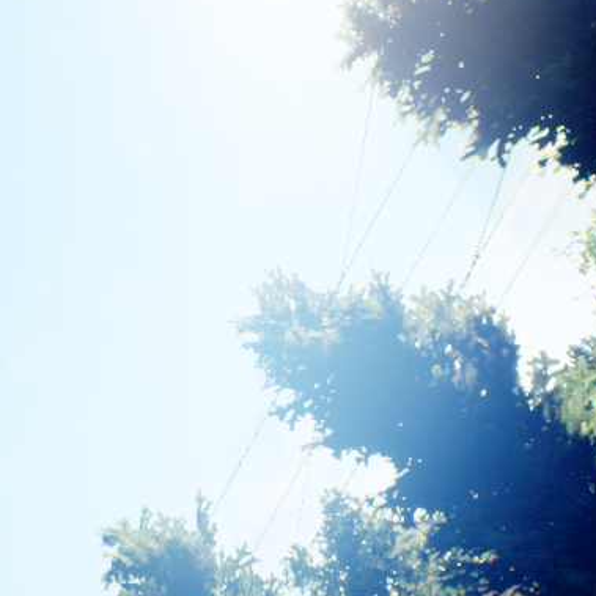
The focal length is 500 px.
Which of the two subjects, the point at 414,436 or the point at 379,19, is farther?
the point at 379,19

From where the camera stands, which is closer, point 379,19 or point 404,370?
point 404,370

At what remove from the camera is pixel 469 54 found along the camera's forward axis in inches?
318

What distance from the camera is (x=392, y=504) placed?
7402 millimetres

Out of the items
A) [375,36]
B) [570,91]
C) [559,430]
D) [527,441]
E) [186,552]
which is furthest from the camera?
[375,36]

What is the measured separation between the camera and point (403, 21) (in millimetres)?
9866

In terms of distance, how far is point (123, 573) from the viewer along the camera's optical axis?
9.34 m

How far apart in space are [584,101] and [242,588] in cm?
906

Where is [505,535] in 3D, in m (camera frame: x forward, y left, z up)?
(5.72, -2.27, -2.67)

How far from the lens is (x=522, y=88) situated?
857cm

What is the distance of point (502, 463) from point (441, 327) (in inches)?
72.0

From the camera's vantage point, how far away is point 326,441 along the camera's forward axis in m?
7.86

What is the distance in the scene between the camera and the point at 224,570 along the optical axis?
9.12 meters

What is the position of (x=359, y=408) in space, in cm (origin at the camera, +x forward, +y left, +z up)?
(759, -88, -169)

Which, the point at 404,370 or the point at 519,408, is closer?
the point at 519,408

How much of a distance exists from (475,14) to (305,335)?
5.19 m

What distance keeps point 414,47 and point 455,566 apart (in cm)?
845

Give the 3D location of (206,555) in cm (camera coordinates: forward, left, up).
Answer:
(892, 172, -484)

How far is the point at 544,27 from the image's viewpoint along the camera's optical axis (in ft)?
26.5

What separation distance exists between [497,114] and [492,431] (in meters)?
5.52

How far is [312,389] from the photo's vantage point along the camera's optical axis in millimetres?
7902

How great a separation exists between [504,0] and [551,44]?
1151 millimetres

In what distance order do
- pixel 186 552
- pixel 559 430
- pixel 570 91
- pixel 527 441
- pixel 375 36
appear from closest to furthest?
pixel 559 430, pixel 527 441, pixel 570 91, pixel 186 552, pixel 375 36
